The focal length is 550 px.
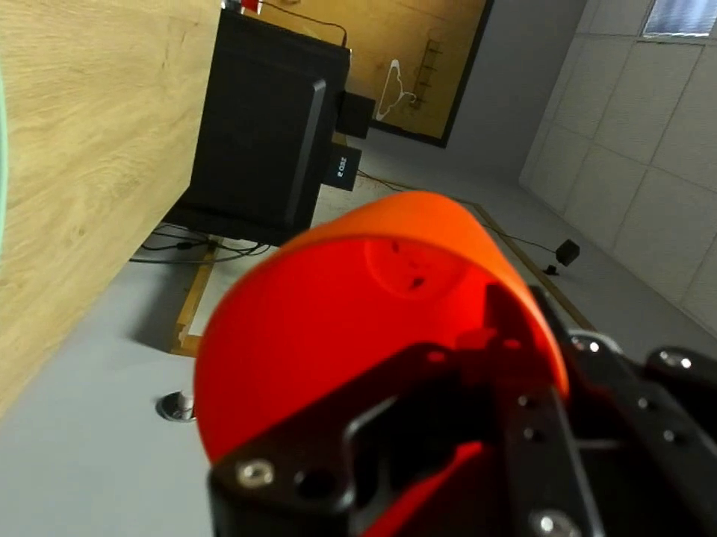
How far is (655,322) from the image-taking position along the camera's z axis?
2.32 m

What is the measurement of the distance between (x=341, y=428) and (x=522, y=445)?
0.03 meters

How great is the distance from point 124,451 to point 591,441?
791mm

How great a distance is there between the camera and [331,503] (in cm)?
8.7

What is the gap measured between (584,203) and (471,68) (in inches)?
45.22

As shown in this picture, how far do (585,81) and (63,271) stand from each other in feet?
11.49

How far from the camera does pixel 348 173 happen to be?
1248 mm

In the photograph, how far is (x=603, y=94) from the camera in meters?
3.11

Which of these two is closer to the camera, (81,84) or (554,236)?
(81,84)

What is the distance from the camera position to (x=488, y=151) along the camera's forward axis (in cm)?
371.5

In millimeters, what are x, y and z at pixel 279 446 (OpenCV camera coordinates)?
(-13, 30, 93)

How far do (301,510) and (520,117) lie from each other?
3.87m

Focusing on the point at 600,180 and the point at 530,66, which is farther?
the point at 530,66

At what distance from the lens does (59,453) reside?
2.447 feet

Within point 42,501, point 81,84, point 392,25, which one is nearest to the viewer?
point 81,84

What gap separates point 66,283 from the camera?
16.88 inches

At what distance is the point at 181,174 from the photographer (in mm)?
802

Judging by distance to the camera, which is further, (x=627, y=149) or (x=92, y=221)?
(x=627, y=149)

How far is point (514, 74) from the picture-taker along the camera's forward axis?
11.565ft

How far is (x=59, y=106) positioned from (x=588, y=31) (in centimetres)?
370.0

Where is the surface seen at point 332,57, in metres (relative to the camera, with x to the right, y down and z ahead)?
(-0.050, -0.422, 1.102)

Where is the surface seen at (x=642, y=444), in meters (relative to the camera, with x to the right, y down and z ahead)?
(0.045, 0.028, 0.084)

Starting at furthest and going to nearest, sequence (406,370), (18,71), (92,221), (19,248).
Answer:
(92,221)
(19,248)
(18,71)
(406,370)
